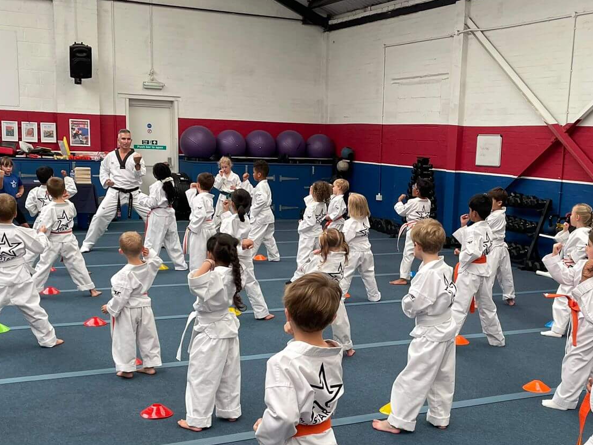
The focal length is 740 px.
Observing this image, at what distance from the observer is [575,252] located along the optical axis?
7673mm

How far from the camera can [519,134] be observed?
13716 millimetres

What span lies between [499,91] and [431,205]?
9.07 feet

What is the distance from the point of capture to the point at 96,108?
1788 cm

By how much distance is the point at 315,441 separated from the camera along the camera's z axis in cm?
312

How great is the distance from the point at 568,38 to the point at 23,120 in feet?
38.6

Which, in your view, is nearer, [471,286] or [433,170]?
[471,286]

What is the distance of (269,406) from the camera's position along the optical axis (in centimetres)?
306

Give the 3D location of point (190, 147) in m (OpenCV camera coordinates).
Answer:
(-2.50, -1.76, 18.21)

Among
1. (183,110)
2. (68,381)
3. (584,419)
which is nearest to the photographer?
(584,419)

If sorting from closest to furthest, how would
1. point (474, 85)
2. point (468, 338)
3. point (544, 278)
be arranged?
point (468, 338), point (544, 278), point (474, 85)

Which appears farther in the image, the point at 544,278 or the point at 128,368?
the point at 544,278

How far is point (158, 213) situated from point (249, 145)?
722 centimetres

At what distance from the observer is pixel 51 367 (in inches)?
274

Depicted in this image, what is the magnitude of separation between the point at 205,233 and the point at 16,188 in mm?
6038

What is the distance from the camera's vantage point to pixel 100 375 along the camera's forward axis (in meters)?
6.75

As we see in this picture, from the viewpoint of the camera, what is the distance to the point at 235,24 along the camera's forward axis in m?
19.1

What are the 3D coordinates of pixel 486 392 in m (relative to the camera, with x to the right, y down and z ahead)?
(1.71, 1.53, 6.39)

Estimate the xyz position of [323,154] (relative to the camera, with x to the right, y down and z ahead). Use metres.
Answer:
(0.73, -1.76, 19.42)

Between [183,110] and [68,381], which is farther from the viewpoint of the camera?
[183,110]

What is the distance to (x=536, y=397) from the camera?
629 centimetres

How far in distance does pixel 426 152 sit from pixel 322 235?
10.1 metres

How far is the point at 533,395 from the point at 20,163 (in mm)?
12790
